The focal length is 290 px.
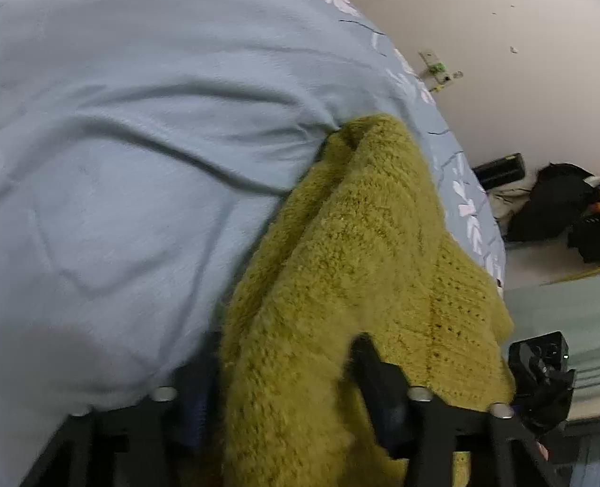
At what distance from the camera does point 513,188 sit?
1.567 meters

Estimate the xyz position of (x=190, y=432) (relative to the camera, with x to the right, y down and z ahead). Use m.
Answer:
(-0.029, 0.051, 0.062)

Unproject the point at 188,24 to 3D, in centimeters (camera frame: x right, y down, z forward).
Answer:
(-5.3, -11.0, 10.6)

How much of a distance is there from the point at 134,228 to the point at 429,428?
0.425ft

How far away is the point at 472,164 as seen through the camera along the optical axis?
1647mm

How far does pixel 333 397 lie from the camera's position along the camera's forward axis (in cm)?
9.1

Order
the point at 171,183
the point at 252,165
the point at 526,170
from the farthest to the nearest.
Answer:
1. the point at 526,170
2. the point at 252,165
3. the point at 171,183

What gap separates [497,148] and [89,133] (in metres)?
2.030

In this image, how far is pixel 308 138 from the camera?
0.575 ft

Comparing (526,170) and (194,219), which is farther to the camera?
(526,170)

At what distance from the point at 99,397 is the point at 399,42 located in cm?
185.5

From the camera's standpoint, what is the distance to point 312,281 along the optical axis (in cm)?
10.2

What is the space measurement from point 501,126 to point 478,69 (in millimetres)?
386

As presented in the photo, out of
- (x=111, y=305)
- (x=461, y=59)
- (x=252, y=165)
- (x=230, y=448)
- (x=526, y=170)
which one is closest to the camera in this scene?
(x=230, y=448)

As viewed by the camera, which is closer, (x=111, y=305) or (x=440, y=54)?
(x=111, y=305)

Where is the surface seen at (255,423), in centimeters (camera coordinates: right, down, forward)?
(-1.3, 5.3, 7.3)

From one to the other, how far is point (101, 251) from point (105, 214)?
0.017 m

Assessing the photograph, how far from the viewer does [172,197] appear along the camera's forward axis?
0.407 ft

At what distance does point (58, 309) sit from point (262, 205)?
0.115 metres

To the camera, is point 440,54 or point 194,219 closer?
point 194,219

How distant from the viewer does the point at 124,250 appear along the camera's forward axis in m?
0.106

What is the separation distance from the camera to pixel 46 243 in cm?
8.8

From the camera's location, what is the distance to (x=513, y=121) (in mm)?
1307
